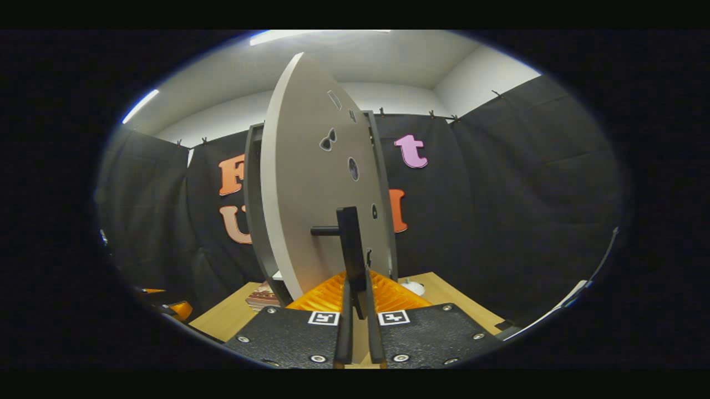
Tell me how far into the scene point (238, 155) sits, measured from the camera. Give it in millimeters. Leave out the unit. 806
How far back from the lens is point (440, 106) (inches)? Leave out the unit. 39.1
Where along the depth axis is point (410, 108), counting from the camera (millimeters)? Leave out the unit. 985
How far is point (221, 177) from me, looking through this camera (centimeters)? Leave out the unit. 76.7
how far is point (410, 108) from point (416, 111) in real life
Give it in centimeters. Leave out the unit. 5.3
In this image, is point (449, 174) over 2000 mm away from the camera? no
